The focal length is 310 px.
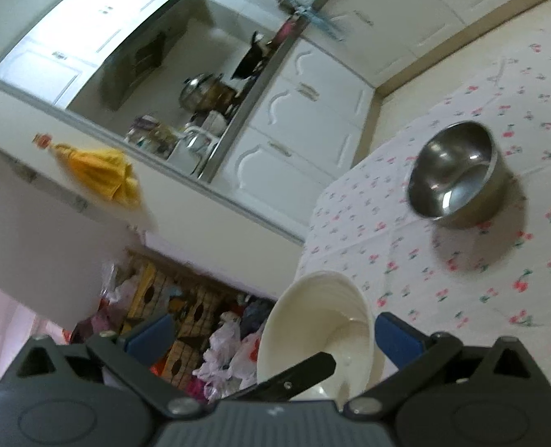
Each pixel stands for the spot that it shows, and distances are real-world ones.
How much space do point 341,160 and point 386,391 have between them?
1525mm

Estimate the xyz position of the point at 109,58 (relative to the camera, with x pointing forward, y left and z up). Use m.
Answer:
(1.187, 0.795, 0.810)

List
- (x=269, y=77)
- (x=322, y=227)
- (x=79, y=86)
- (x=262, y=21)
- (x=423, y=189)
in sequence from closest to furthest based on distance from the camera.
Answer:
(x=423, y=189), (x=322, y=227), (x=79, y=86), (x=269, y=77), (x=262, y=21)

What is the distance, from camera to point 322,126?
4.911 feet

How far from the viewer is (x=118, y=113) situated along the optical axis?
1529 mm

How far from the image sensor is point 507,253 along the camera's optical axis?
177mm

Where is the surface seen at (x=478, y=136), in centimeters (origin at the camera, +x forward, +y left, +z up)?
(21.2, -16.9, 7.6)

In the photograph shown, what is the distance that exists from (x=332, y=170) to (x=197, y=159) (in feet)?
2.143

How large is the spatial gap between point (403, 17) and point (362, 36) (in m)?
0.280

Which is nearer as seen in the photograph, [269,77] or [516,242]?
[516,242]

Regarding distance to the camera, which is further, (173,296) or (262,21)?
(262,21)

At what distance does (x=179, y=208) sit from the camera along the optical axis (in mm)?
912

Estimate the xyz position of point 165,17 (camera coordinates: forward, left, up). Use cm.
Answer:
(136.8, 60.6, 115.9)

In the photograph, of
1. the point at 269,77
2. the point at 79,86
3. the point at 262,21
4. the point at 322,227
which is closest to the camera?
the point at 322,227

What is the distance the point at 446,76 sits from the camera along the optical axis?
126.7 centimetres

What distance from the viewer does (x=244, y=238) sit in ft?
3.215

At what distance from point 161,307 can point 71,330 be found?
1.773ft

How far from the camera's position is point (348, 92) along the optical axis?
1.627 m

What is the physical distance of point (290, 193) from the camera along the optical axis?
1349 millimetres

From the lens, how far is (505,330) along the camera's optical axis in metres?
0.151

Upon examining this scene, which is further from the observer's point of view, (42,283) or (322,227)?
(42,283)

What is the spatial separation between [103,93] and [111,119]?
0.205 metres

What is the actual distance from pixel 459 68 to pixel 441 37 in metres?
0.229
